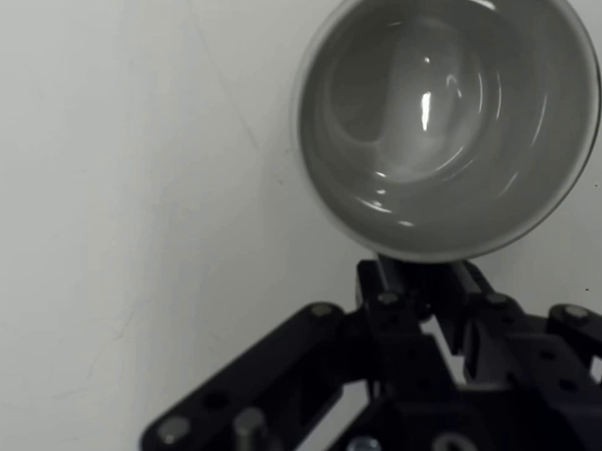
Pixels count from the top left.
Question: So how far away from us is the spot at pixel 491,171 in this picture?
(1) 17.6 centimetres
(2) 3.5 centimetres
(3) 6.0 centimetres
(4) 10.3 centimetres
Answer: 1

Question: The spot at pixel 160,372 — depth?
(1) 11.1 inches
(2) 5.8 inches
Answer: 1

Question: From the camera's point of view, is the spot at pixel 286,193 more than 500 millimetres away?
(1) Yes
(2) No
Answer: 2

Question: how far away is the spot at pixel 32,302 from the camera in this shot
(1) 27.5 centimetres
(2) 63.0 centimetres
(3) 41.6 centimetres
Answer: 1

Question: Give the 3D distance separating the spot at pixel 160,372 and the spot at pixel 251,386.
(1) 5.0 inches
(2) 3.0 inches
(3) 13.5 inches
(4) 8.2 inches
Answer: 4

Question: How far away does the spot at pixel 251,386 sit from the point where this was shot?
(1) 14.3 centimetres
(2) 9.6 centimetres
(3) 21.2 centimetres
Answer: 2

